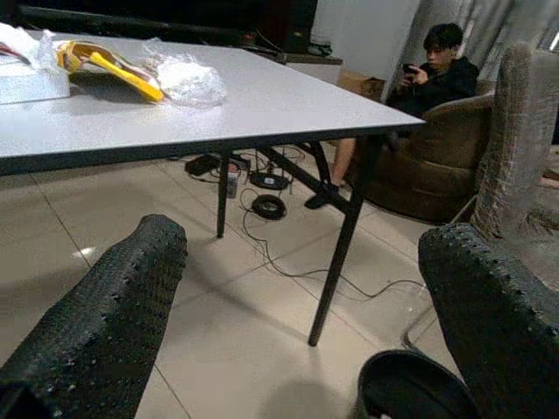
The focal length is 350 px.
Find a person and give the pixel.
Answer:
(438, 71)

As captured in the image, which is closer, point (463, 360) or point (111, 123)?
point (463, 360)

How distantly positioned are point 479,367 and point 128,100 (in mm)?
534

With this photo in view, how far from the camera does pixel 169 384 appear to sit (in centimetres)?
87.1

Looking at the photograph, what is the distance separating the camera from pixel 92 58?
1.456 ft

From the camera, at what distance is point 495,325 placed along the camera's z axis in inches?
2.76

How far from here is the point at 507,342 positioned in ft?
0.221

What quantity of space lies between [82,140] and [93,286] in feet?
1.197

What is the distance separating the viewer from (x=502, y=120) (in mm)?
846

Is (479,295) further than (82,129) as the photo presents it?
No

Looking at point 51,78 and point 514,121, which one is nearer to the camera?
point 51,78

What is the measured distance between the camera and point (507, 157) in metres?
0.852

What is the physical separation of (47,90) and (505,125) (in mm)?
926

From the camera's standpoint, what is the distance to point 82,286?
0.068 meters

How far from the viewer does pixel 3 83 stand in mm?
420

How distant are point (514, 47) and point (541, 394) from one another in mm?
1008

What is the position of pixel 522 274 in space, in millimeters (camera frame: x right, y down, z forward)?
(49, 14, 71)

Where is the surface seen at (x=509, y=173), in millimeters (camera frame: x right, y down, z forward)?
(566, -78, 861)
